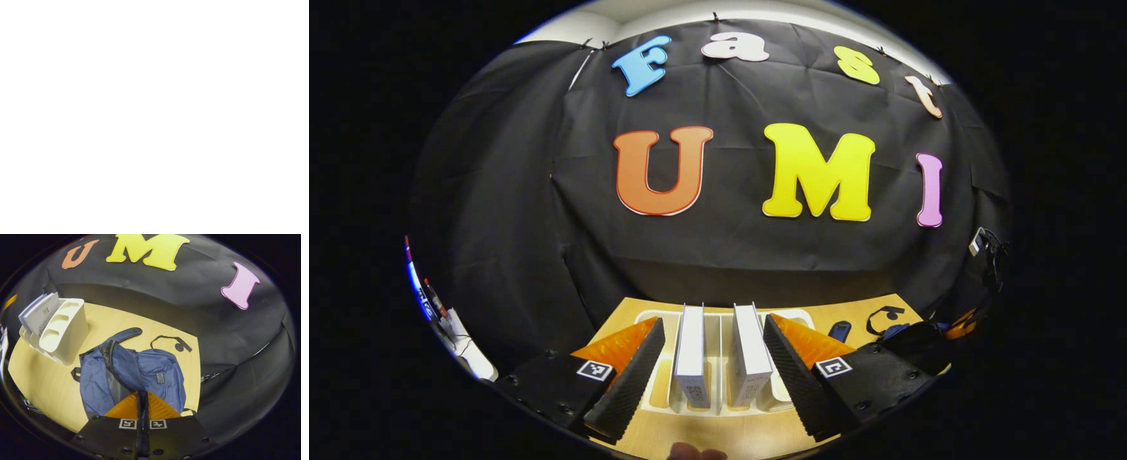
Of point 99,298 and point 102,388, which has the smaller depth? Point 102,388.
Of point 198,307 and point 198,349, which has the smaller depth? Point 198,307.
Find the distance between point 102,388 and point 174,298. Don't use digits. Five hundred thirty-one millimetres.
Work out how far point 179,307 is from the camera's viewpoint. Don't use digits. Four hundred eighty-five millimetres.
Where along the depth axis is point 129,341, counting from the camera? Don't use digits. Four hundred eighty-seven millimetres.
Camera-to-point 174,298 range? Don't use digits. Four hundred forty-four millimetres.
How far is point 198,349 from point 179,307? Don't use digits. Two hundred ninety-eight millimetres.
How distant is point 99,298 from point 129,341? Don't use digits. Four hundred twelve millimetres.
